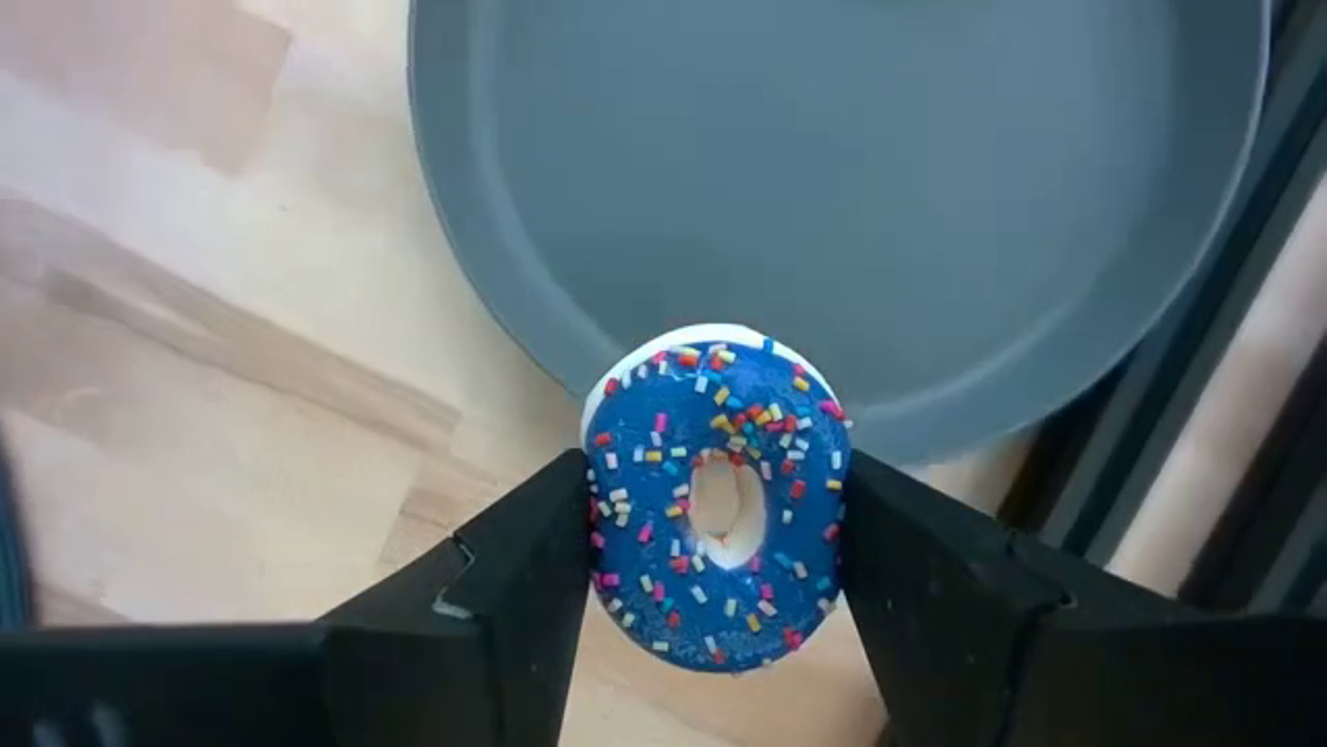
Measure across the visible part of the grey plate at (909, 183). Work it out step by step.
Actual size ~ 17.9 cm
Edge pixels: (448, 230), (1213, 230)
Size in the image = 1213 - 448 = 765 px
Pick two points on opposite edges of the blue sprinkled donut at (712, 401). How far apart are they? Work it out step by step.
Actual size ~ 4.9 cm
Edge pixels: (715, 326), (715, 671)
Size in the image = 671 - 326 = 345 px
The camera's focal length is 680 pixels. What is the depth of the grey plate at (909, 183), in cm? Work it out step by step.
Distance from the camera = focal length * actual size / size in the image = 680 * 17.9 / 765 = 15.9 cm
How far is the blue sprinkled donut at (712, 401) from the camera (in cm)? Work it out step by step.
Distance from the camera = focal length * actual size / size in the image = 680 * 4.9 / 345 = 9.7 cm
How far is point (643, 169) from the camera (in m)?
0.177
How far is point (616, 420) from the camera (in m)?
0.096
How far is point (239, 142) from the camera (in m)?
0.184
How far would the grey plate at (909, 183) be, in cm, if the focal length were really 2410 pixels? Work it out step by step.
Distance from the camera = focal length * actual size / size in the image = 2410 * 17.9 / 765 = 56.4 cm
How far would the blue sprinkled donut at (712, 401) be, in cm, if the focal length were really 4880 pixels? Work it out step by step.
Distance from the camera = focal length * actual size / size in the image = 4880 * 4.9 / 345 = 69.3 cm
